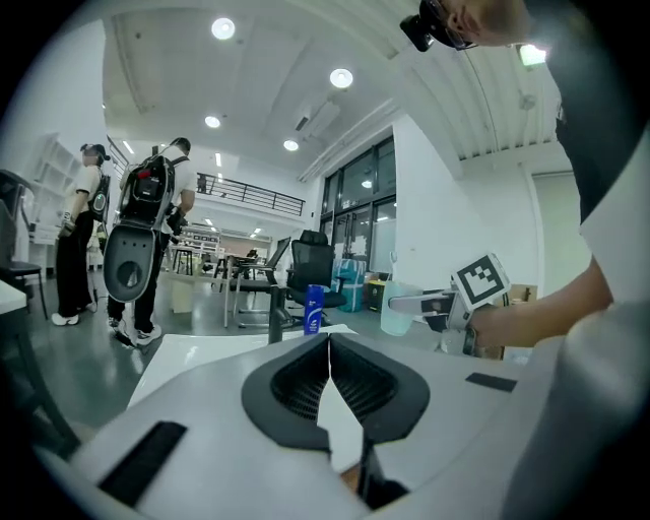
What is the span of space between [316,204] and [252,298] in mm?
4117

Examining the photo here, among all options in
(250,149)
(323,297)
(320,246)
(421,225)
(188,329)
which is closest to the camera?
(323,297)

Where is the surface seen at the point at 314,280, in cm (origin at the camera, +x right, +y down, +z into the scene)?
(-11.6, 24.0, 167.9)

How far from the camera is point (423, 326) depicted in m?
1.920

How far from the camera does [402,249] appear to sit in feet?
8.681

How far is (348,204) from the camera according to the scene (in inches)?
170.60

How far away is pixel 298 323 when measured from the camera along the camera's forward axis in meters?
1.403

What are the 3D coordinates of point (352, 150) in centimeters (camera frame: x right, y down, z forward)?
(84.6, -326.9, 405.1)

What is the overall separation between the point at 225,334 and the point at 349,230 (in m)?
3.818

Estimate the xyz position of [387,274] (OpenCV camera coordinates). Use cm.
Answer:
(133.1, 33.4, 313.3)

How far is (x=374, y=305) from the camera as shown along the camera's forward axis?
258.4 centimetres

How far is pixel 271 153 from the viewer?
16.866ft

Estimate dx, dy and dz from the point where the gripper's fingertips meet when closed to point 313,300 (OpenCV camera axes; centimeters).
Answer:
(-4.3, 7.1, 34.7)

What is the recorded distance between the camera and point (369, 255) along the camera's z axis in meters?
3.675

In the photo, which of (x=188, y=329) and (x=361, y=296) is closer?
(x=188, y=329)

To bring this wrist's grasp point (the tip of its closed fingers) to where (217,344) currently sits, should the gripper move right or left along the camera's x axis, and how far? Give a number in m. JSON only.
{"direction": "left", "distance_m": 0.284}

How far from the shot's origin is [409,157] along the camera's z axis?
258.1 cm

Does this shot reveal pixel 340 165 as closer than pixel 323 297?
No

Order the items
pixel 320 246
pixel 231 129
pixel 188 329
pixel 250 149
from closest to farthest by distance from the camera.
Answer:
pixel 188 329 < pixel 320 246 < pixel 231 129 < pixel 250 149

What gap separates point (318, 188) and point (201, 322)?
5.542 metres

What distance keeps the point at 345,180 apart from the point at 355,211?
150.0 centimetres

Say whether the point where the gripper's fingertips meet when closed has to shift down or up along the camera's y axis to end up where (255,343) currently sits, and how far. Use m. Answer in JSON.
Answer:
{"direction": "down", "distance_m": 0.178}

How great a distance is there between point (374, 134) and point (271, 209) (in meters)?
4.125

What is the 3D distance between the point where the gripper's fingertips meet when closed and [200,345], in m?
0.403

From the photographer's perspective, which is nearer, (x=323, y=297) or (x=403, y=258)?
(x=323, y=297)

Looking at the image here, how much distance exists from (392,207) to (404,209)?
67.8 cm

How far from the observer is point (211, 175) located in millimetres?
4447
